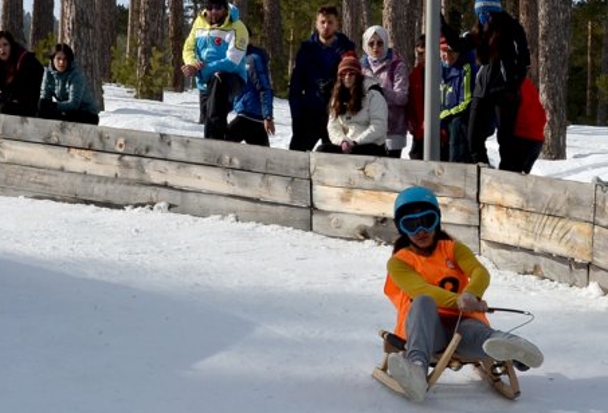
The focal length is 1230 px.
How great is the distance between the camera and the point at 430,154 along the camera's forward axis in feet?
33.5

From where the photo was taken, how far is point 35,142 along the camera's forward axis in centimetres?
1232

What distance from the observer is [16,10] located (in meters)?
26.0

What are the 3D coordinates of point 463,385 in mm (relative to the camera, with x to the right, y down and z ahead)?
(892, 1001, 6845)

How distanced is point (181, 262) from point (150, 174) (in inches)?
88.0

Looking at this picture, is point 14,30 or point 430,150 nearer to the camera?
point 430,150

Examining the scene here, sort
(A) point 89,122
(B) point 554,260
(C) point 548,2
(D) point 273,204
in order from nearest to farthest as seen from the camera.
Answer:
(B) point 554,260, (D) point 273,204, (A) point 89,122, (C) point 548,2

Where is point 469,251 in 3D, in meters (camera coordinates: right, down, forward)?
(0.94, 0.25, 6.94)

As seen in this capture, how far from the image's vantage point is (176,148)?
1144 cm

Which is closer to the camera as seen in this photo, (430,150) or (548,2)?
(430,150)

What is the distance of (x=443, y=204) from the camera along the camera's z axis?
9946 mm

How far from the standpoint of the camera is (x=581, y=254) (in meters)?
8.84

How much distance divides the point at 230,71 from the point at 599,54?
4305 cm

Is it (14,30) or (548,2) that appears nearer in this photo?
(548,2)

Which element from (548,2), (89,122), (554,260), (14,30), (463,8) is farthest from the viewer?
(463,8)

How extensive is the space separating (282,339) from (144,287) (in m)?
1.51

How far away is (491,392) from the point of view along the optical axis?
669 cm

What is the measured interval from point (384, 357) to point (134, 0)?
4238 centimetres

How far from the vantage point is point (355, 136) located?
10753 mm

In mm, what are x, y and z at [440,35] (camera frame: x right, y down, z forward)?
(1194, -1492, 10700)

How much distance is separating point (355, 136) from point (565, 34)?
282 inches

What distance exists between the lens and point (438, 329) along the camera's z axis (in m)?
6.60

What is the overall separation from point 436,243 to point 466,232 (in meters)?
2.95
